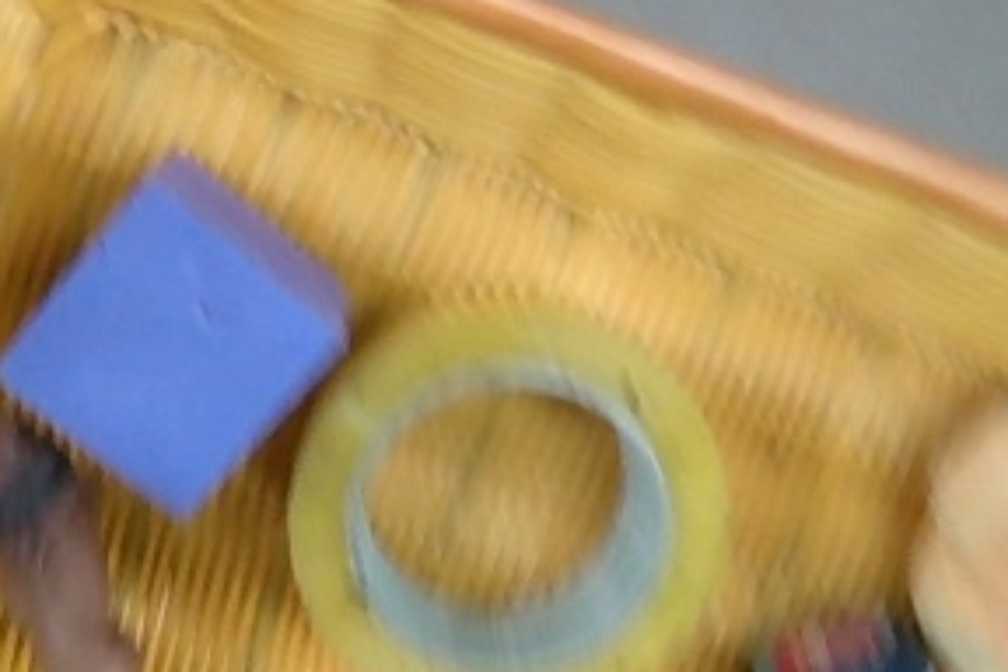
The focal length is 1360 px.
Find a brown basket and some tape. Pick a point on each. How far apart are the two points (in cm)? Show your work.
Brown basket: pixel (54, 5), depth ≈ 34.4 cm
Tape: pixel (600, 635), depth ≈ 36.0 cm
Difference in the image plane ≈ 21.5 cm
Depth difference = 36.0 - 34.4 = 1.6 cm
Distance = √(difference in the image plane² + depth difference²) = √(21.5² + 1.6²) = 21.6 cm
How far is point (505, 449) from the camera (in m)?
0.388
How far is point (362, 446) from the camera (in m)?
0.339
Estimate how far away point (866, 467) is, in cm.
38.2
